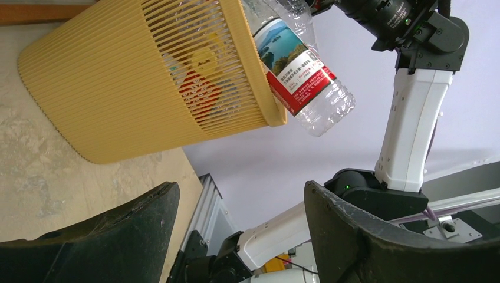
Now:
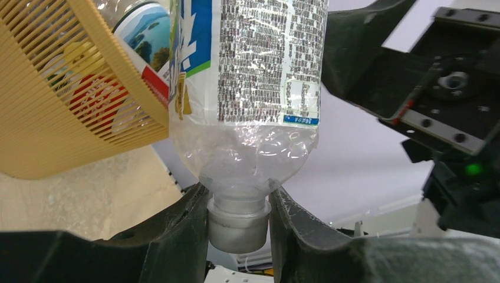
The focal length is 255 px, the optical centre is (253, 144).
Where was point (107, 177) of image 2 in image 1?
[149, 164]
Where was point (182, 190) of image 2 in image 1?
[198, 179]
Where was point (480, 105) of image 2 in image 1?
moved
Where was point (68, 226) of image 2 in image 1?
hidden
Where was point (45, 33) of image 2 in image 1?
[179, 39]
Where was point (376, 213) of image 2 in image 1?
hidden
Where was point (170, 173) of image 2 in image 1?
[190, 162]
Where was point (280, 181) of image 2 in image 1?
moved
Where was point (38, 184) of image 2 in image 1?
[105, 168]
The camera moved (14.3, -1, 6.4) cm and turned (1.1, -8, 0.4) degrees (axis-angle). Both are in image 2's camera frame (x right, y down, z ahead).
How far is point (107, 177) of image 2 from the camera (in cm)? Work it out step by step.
In image 1: (149, 164)
Lens distortion: small
Corrected for the turn = (149, 164) rotated by (-1.1, 8, -0.4) degrees = (189, 169)
Disparity in x = 189 - 107 = 82 px
Pixels from centre = 189 - 253 = -64 px
Depth = (focal length × move right - pixels from centre × move ahead) / disparity = (255 × 14.3 - (-64) × 6.4) / 82 = (3646.5 - (-409.6)) / 82 = 4056.1 / 82 = 49.5 cm
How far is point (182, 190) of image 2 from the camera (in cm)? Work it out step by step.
In image 1: (198, 179)
Lens distortion: small
Corrected for the turn = (198, 179) rotated by (-1.1, 8, -0.4) degrees = (235, 184)
Disparity in x = 235 - 182 = 53 px
Pixels from centre = 235 - 253 = -18 px
Depth = (focal length × move right - pixels from centre × move ahead) / disparity = (255 × 14.3 - (-18) × 6.4) / 53 = (3646.5 - (-115.2)) / 53 = 3761.7 / 53 = 71.0 cm
